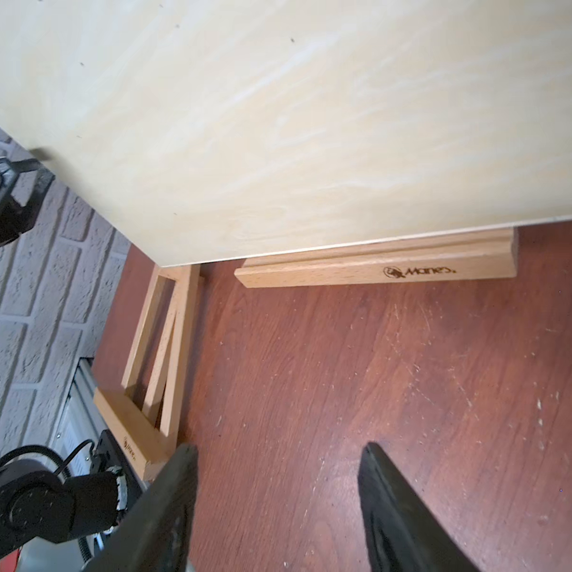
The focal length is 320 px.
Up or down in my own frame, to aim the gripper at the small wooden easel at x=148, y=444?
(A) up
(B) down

(B) down

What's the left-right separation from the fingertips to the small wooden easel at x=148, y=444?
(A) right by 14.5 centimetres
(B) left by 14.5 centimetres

(B) left by 14.5 centimetres

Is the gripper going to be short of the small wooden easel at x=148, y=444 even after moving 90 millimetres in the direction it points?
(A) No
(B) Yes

(B) Yes

